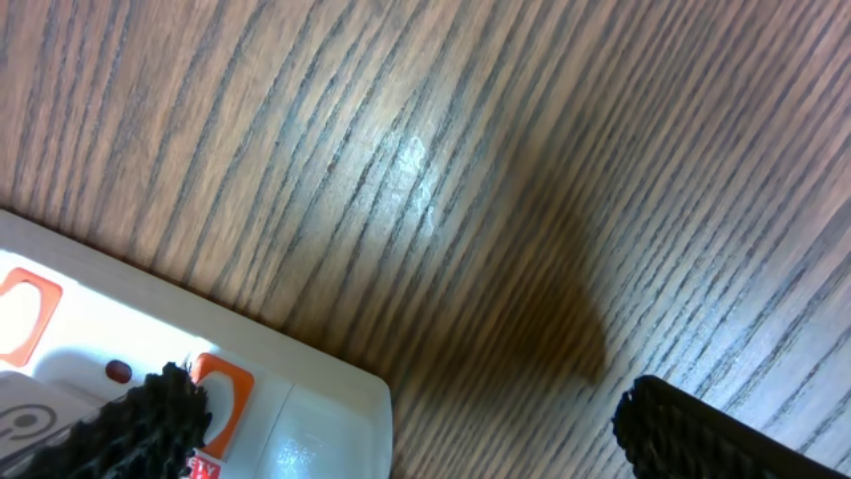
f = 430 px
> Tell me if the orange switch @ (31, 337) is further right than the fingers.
no
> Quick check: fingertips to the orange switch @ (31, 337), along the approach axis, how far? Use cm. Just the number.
1.2
